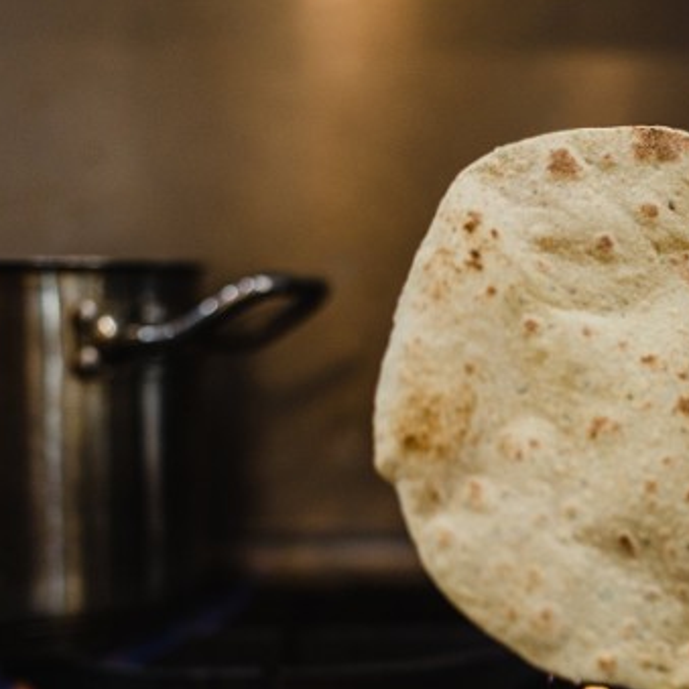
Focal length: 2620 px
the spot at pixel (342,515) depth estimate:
131cm
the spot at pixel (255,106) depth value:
128cm
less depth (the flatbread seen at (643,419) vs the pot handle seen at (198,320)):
the flatbread
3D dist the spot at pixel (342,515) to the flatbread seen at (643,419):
45cm
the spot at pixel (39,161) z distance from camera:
127cm
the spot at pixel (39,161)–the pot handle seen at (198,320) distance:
19cm
